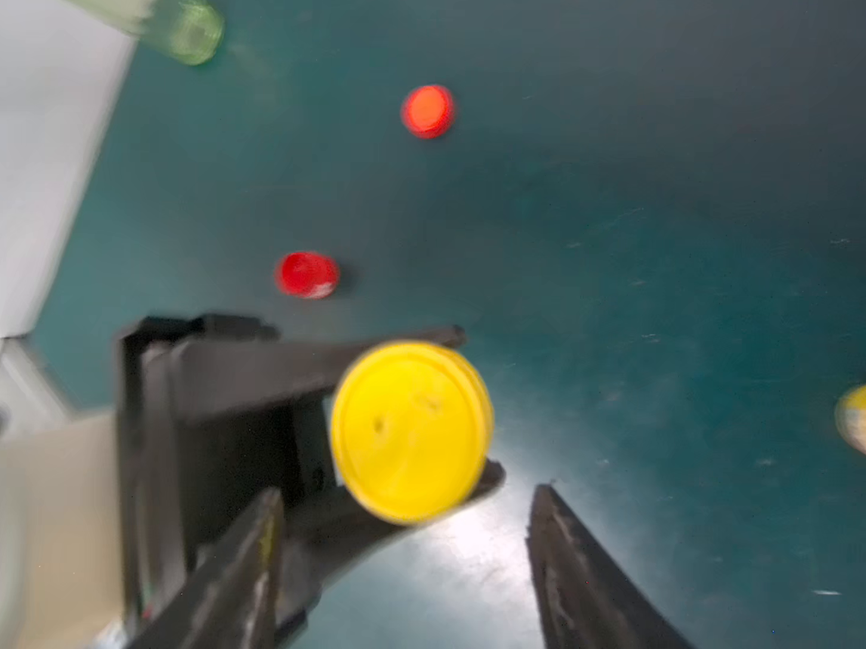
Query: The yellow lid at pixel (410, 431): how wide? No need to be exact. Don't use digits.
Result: Three centimetres.
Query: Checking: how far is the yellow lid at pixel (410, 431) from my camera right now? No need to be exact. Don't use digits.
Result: Eight centimetres.
